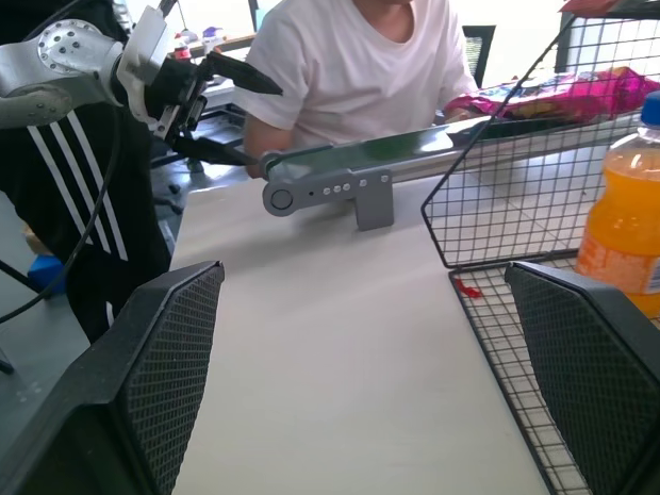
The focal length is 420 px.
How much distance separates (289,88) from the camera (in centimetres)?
76.4

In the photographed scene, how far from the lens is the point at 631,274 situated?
28.1 centimetres

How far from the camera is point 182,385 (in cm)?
7.3

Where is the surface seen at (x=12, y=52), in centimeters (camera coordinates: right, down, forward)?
(-26.8, -16.4, 34.9)

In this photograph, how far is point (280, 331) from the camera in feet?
1.132

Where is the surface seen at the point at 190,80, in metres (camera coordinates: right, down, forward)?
(-0.124, -0.149, 0.371)

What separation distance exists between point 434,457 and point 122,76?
0.377m

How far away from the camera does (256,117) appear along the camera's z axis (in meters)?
0.771

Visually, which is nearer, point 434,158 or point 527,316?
point 527,316

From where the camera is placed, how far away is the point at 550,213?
1.465ft

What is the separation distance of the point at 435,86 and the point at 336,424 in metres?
0.800

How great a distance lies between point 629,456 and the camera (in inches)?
2.41

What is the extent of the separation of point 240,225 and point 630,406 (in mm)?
488

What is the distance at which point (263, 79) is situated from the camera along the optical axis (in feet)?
1.296

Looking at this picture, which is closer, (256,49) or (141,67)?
(141,67)

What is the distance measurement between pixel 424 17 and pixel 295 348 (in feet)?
2.465

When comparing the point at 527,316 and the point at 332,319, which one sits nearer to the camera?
the point at 527,316

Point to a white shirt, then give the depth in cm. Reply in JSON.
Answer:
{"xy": [361, 58], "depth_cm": 78.7}
